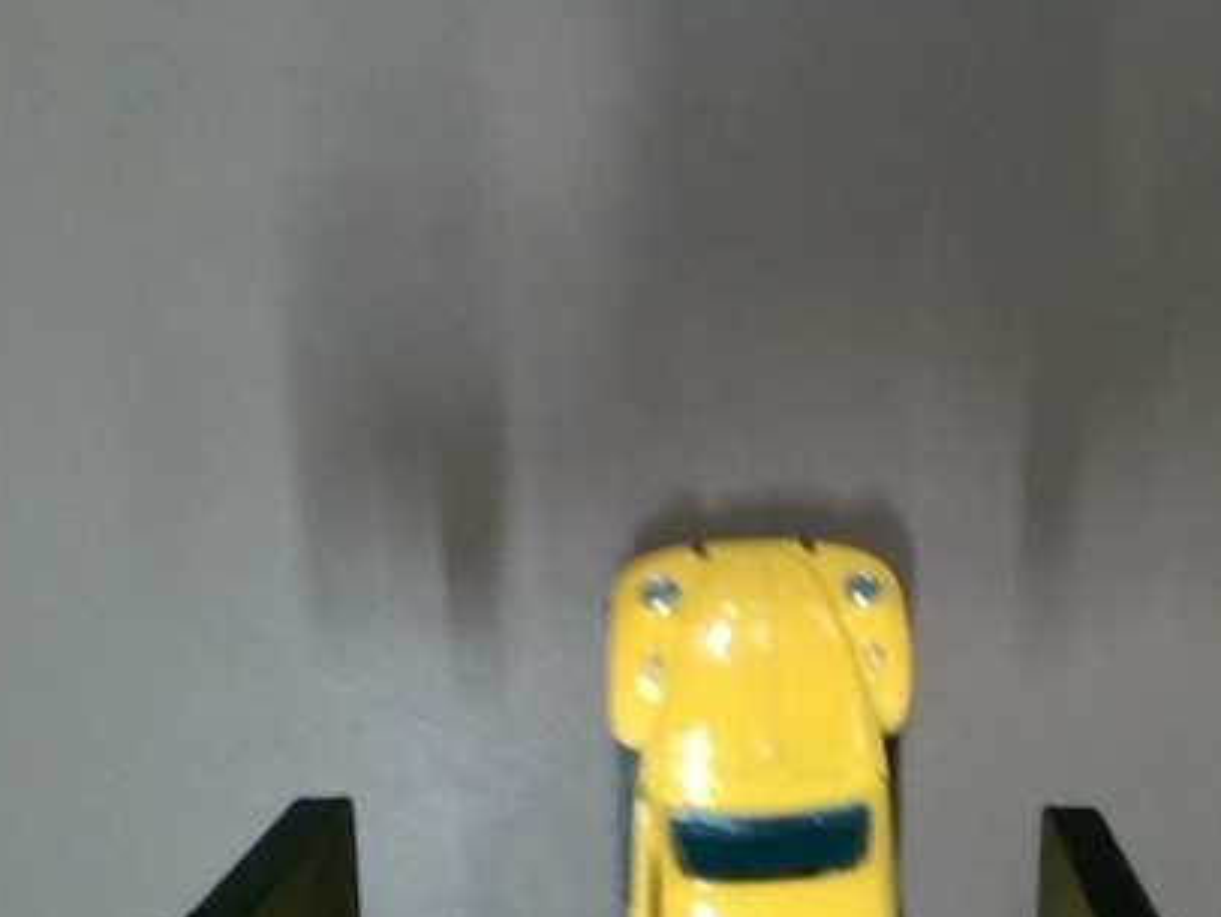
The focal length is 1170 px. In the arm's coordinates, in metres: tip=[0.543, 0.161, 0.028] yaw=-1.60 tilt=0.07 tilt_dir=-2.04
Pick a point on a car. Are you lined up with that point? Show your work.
Car: at (753, 873)
Where the gripper would land: (709, 811)
Gap right in the image ≈ 0.006 m
Gap up in the image ≈ -0.010 m
Image right, in the arm's axes = (cos(yaw), sin(yaw)) = (cos(-1.60), sin(-1.60)) = (-0.029, -1.000)
Image up, in the arm's axes = (-sin(yaw), cos(yaw)) = (1.000, -0.029)
Move = gap right × image right + gap up × image up = 0.006 × (-0.029, -1.000) + (-0.010) × (1.000, -0.029) = (-0.010, -0.006) m
New position = tip + move = (0.543, 0.161) + (-0.010, -0.006) = (0.533, 0.155) m
Distance to move = √((-0.010)² + (-0.006)²) = 0.012 m
Lined up (within 0.02 m)? 0.012 < 0.02, so yes
